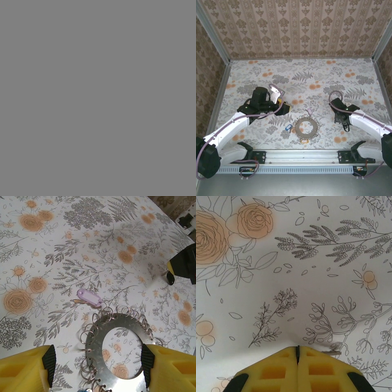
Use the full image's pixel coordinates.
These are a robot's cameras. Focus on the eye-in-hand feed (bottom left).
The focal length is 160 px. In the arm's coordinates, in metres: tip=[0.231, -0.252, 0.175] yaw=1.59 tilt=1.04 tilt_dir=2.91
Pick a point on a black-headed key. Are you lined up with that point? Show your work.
Black-headed key: pixel (170, 278)
Going straight down, the gripper lands at: (52, 373)
Gap right in the picture ≈ 0.264 m
Gap up in the picture ≈ 0.219 m
Picture right, in the arm's axes = (cos(yaw), sin(yaw)) = (cos(1.59), sin(1.59)) = (-0.019, 1.000)
Picture up, in the arm's axes = (-sin(yaw), cos(yaw)) = (-1.000, -0.019)
Move = gap right · picture right + gap up · picture up = 0.264 · (-0.019, 1.000) + 0.219 · (-1.000, -0.019) = (-0.224, 0.260) m
Target = tip + move = (0.231, -0.252) + (-0.224, 0.260) = (0.007, 0.008) m
Length of the move = √((-0.224)² + 0.260²) = 0.343 m
Lined up (within 0.02 m)? 0.343 ≥ 0.02, so no
